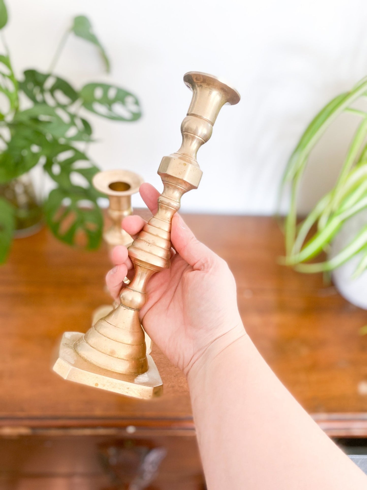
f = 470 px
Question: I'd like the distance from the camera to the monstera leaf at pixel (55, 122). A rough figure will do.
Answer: About 46 cm

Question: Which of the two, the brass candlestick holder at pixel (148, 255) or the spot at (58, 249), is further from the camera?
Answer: The spot at (58, 249)

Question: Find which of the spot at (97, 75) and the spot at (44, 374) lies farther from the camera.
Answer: The spot at (97, 75)

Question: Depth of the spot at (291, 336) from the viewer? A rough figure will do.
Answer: About 55 cm

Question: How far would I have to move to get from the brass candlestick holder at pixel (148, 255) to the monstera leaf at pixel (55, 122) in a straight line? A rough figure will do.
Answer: About 20 cm

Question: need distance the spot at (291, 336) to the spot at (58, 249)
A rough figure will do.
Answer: About 33 cm

